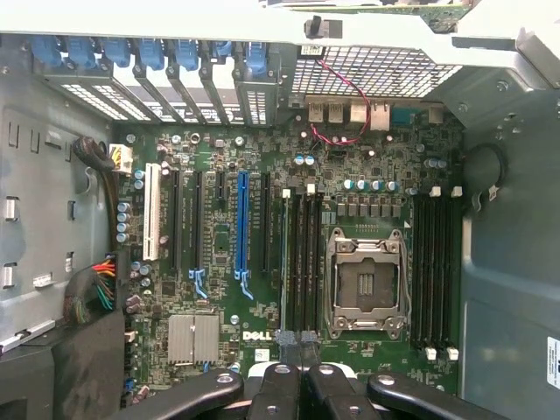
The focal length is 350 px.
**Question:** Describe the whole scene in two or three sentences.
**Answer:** The view looks down into an open desktop computer case with a green circuit board filling the middle. Expansion slots, including a white one and a blue one, sit on the left, while memory slots flank a silver processor socket on the right. Black gripper parts reach in from the bottom edge, and bundled cables hang along the left side.

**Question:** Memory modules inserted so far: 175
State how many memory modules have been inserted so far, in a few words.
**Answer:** 175 memory modules

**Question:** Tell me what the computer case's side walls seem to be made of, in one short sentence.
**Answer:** They seem to be made of grey sheet metal.

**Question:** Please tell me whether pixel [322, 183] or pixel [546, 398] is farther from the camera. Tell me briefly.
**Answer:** Pixel [322, 183] is the farther one.

